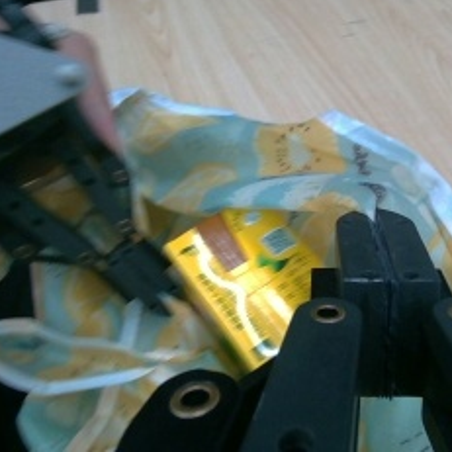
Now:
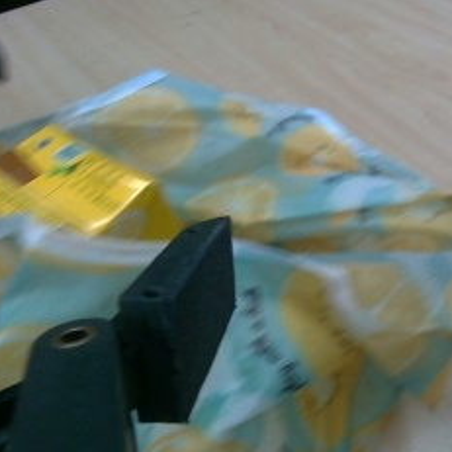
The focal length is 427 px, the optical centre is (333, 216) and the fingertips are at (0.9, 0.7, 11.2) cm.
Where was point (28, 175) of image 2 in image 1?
[237, 253]
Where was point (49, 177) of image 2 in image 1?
[259, 265]
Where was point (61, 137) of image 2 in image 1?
[266, 220]
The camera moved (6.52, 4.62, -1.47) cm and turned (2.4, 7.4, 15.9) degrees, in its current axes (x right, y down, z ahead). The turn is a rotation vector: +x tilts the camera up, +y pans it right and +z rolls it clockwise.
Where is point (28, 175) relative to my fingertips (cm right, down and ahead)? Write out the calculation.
In image 1: (237, 253)
Lens distortion: small
With the camera's turn undone = (237, 253) rotated by (-2.4, -7.4, -15.9) degrees = (194, 306)
Parallax in x = 194 − 28 = 166 px
Pixels from centre = 194 − 333 = -139 px
Depth = (focal length × move right − pixels from centre × move ahead) / parallax = (427 × 6.52 − (-139) × (-1.47)) / 166 = (2784.04 − 204.33) / 166 = 2579.71 / 166 = 15.5 cm
Right of the camera = (x − centre x) × depth / focal length = (28 − 333) × 15.5 / 427 = -11.1 cm
Down from the camera = (y − centre y) × depth / focal length = (175 − 216) × 15.5 / 427 = -1.5 cm
From the fingertips = (right, down, depth) − fingertips = (-11.1, -1.5, 15.5) − (0.9, 0.7, 11.2) = (-12.0, -2.2, 4.3) cm
Between the fingers? no
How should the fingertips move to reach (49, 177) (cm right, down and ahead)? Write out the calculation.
In image 1: (259, 265)
Lens distortion: small
With the camera's turn undone = (259, 265) rotated by (-2.4, -7.4, -15.9) degrees = (220, 312)
Parallax in x = 220 − 49 = 171 px
Pixels from centre = 220 − 333 = -113 px
Depth = (focal length × move right − pixels from centre × move ahead) / parallax = (427 × 6.52 − (-113) × (-1.47)) / 171 = (2784.04 − 166.11) / 171 = 2617.93 / 171 = 15.3 cm
Right of the camera = (x − centre x) × depth / focal length = (49 − 333) × 15.3 / 427 = -10.2 cm
Down from the camera = (y − centre y) × depth / focal length = (177 − 216) × 15.3 / 427 = -1.4 cm
From the fingertips = (right, down, depth) − fingertips = (-10.2, -1.4, 15.3) − (0.9, 0.7, 11.2) = (-11.1, -2.1, 4.1) cm
Between the fingers? no
